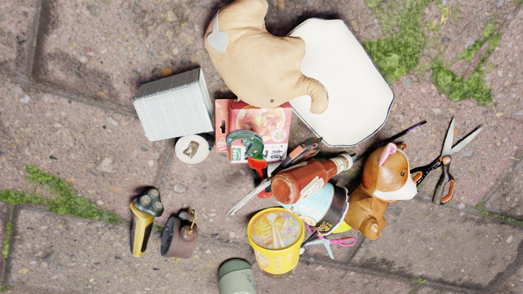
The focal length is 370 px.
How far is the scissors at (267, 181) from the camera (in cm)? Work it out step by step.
Opposite edges: (225, 214), (319, 137)
Physical size parallel to the image plane ≈ 22.7 cm
Apparent size = √((319 - 225)² + (214 - 137)²) = 122 px
Distance from the camera = focal length × physical size / apparent size = 370 × 22.7 / 122 = 68.8 cm
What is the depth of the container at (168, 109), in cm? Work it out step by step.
Opposite edges: (138, 118), (210, 97)
Physical size parallel to the image plane ≈ 12.5 cm
Apparent size = √((210 - 138)² + (118 - 97)²) = 75 px
Distance from the camera = focal length × physical size / apparent size = 370 × 12.5 / 75 = 61.7 cm
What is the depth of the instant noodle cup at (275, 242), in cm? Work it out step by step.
Opposite edges: (275, 207), (275, 278)
Physical size parallel to the image plane ≈ 15.3 cm
Apparent size = 278 - 207 = 71 px
Distance from the camera = focal length × physical size / apparent size = 370 × 15.3 / 71 = 79.7 cm
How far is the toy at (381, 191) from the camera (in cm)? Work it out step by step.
Opposite edges: (406, 147), (344, 218)
Physical size parallel to the image plane ≈ 18.9 cm
Apparent size = √((406 - 344)² + (218 - 147)²) = 94 px
Distance from the camera = focal length × physical size / apparent size = 370 × 18.9 / 94 = 74.4 cm
